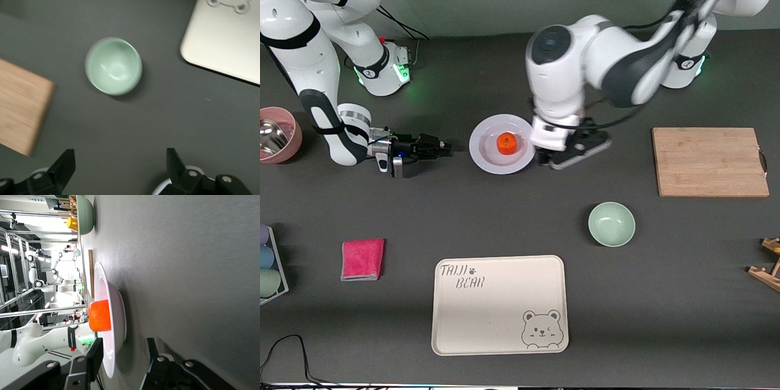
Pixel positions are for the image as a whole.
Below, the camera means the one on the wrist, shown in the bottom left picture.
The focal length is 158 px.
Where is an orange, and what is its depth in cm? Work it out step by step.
Pixel: (99, 315)
Edges: (97, 301), (100, 331)
Size in the image = √((100 - 97)² + (331 - 301)²) = 30 px
Physical size ≈ 5.8 cm
Distance from the camera = focal length · physical size / size in the image = 158 · 5.8 / 30 = 30.5 cm
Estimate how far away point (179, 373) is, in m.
0.106
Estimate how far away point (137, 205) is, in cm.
18.9
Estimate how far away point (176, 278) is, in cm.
12.6
